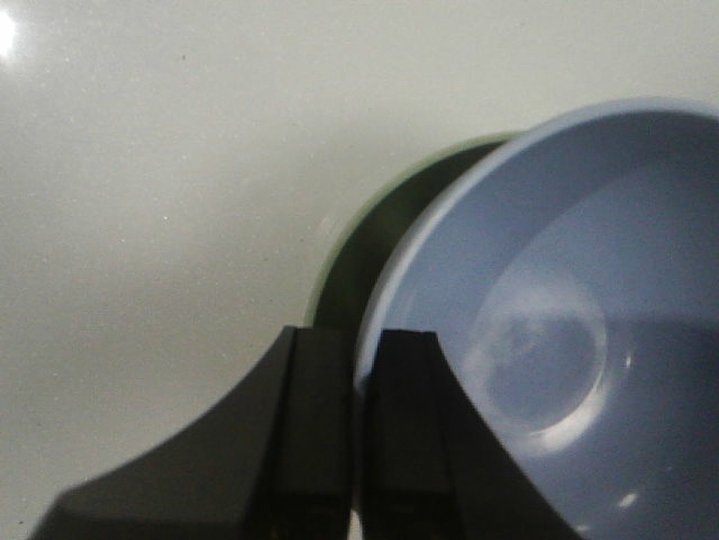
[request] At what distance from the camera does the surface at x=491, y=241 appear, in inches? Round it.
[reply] about 6 in
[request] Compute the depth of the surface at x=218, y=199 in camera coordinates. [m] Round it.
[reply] about 0.21 m
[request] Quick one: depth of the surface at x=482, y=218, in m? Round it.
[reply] about 0.14 m
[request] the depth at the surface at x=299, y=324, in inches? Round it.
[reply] about 9 in
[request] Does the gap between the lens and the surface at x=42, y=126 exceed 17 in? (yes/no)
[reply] no
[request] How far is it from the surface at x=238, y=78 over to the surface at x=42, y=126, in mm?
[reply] about 74 mm
